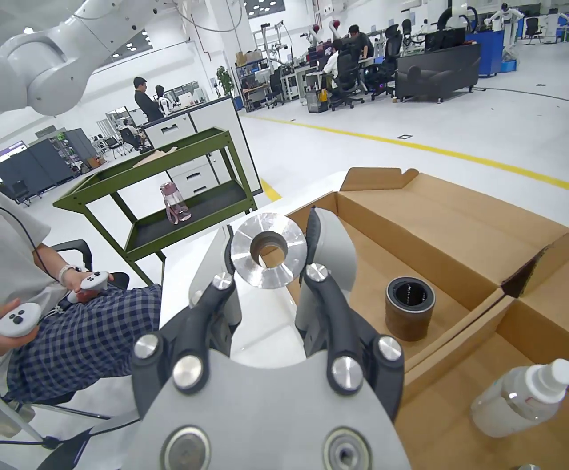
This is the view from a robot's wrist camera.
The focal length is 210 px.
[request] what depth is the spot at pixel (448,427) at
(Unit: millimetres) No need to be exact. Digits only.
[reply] 186
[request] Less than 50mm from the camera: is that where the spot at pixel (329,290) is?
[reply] no
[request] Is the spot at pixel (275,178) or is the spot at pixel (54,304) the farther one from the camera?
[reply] spot at pixel (275,178)
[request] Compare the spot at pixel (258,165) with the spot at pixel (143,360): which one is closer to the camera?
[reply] spot at pixel (143,360)
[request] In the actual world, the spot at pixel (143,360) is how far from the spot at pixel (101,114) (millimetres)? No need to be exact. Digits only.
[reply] 7563
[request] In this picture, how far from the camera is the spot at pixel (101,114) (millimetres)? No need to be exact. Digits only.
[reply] 5334
